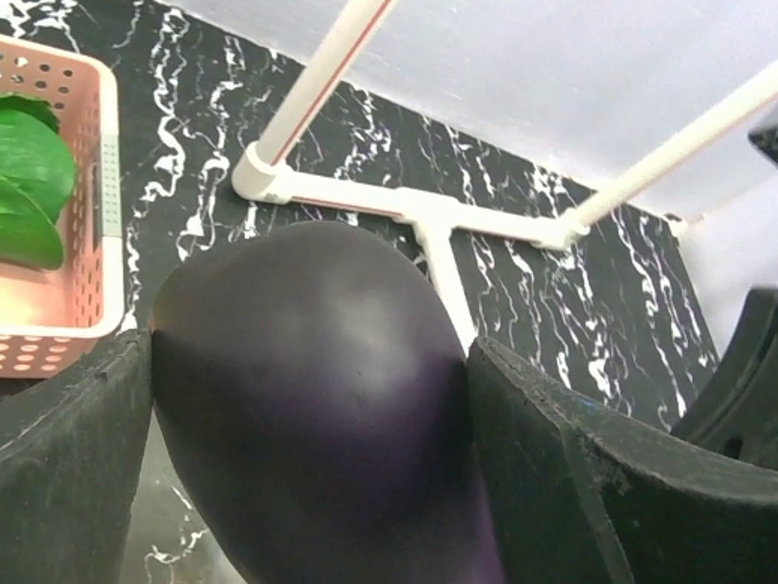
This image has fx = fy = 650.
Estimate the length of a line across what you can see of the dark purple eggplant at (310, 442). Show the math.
Actual size ≈ 6.5 cm
Edges: (175, 467), (468, 414)
Size in the image = √((468 - 175)² + (467 - 414)²) = 298 px
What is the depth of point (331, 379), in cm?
12.3
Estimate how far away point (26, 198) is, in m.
0.38
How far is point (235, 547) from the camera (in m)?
0.14
